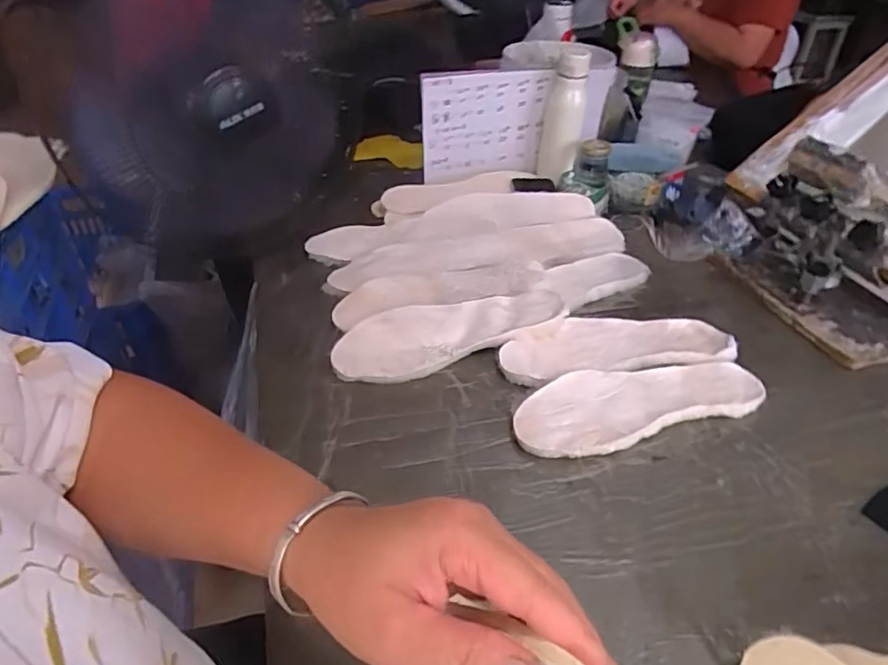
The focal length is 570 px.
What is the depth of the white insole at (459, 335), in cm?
67.5
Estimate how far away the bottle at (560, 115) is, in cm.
95.2
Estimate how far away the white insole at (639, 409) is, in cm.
61.4
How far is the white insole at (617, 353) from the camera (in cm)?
68.8
